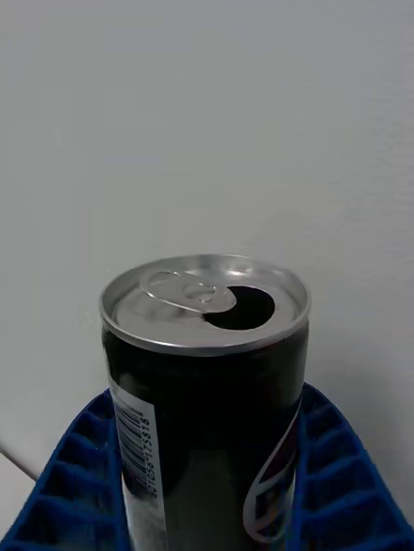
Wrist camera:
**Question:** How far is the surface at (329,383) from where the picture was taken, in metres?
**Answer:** 0.182 m

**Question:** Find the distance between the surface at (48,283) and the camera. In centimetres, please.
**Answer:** 31.0 cm

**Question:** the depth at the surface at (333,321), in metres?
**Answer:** 0.168 m

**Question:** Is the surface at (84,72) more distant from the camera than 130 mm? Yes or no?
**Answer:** Yes

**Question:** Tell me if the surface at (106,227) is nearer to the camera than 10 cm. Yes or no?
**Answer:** No

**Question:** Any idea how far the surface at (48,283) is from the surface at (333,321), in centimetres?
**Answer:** 23.8 cm

